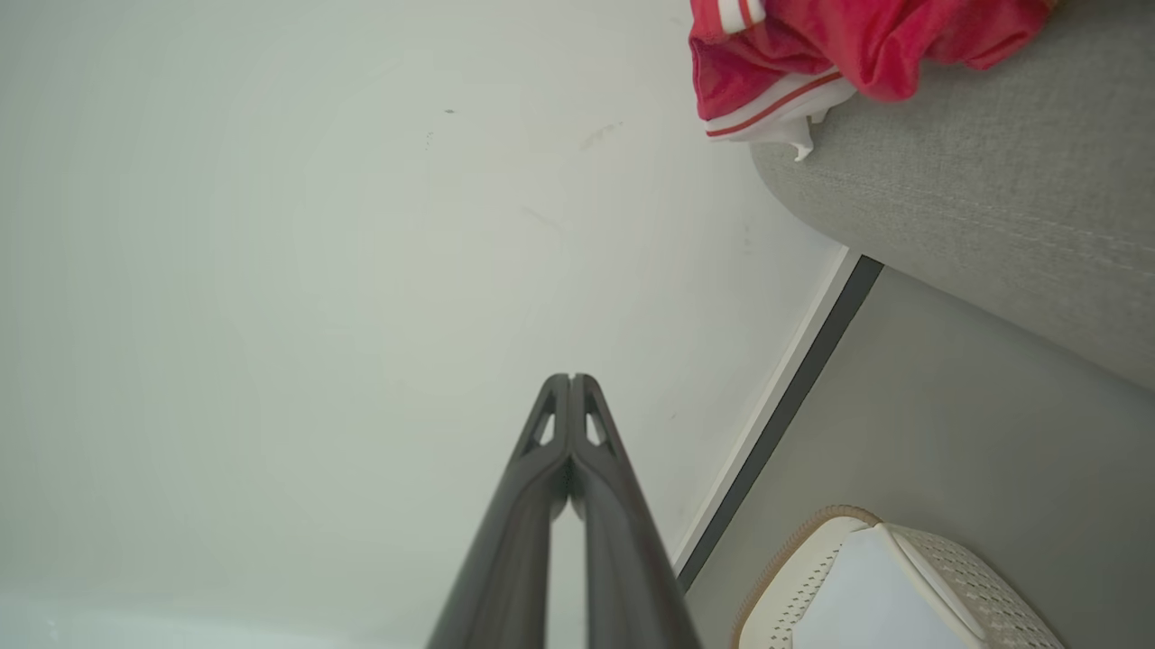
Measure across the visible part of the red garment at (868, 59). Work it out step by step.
Real size ≈ 11.6 cm
Edges: (694, 59), (1002, 59)
Size in the image = 1002 − 694 = 308 px
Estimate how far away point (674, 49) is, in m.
0.45
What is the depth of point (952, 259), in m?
0.21
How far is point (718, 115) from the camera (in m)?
0.22
